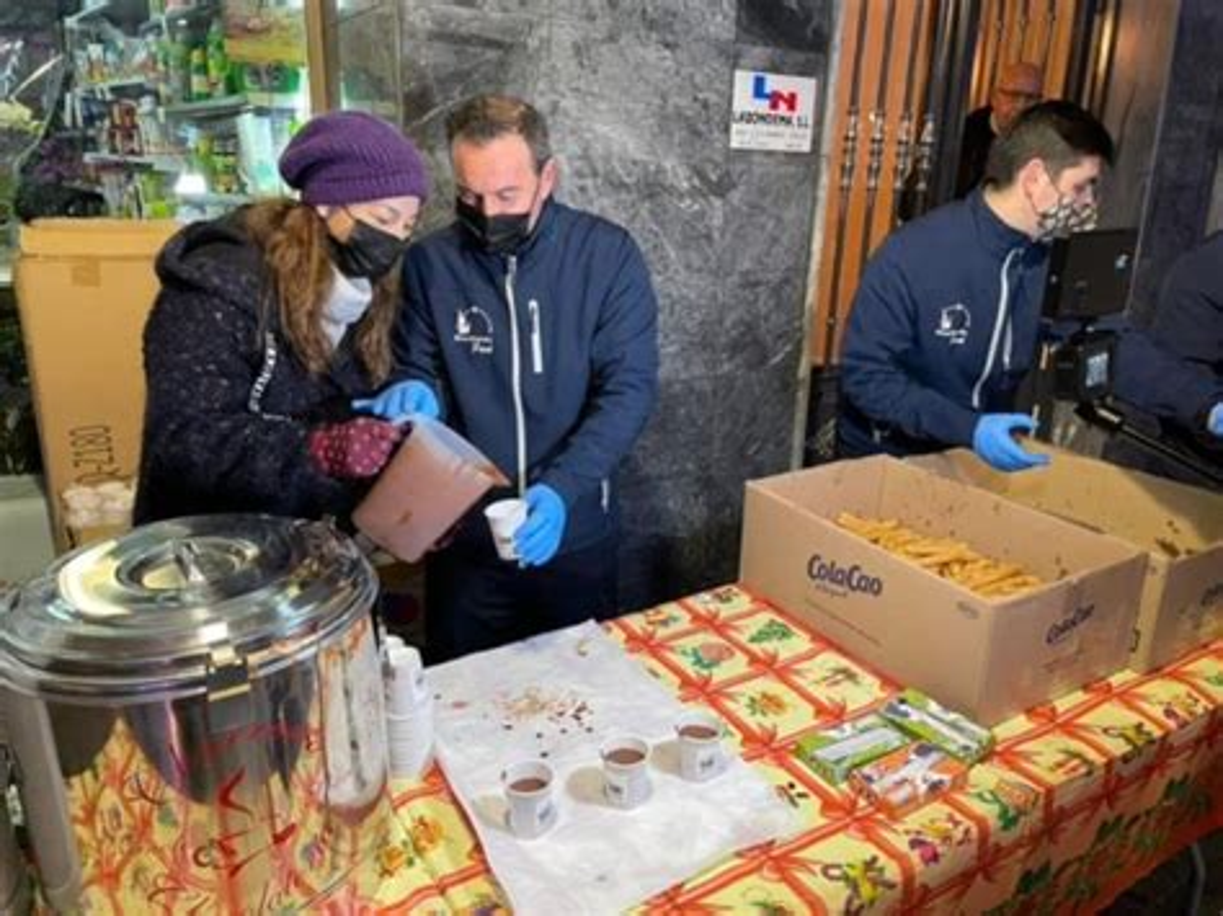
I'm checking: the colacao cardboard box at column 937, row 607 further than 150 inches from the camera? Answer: No
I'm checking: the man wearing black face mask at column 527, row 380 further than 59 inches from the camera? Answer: Yes
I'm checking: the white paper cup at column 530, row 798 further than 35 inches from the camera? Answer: Yes
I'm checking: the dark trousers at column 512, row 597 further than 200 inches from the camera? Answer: No
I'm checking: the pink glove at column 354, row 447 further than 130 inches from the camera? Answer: No
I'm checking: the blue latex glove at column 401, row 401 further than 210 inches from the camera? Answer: No
